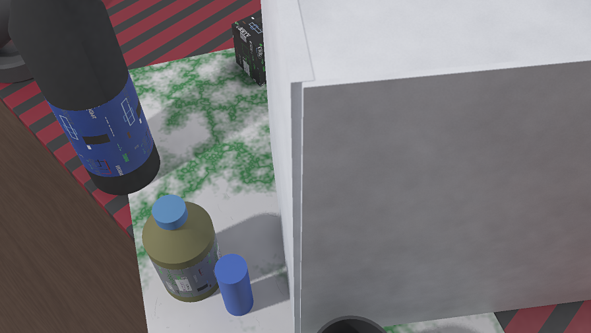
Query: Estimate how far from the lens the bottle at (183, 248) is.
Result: About 47.6 centimeters
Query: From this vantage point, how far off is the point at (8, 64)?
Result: About 72.9 centimeters
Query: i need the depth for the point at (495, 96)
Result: About 26.3 centimeters
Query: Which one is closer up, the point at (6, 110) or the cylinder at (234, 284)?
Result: The cylinder at (234, 284)
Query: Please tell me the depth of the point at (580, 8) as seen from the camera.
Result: About 27.3 centimeters
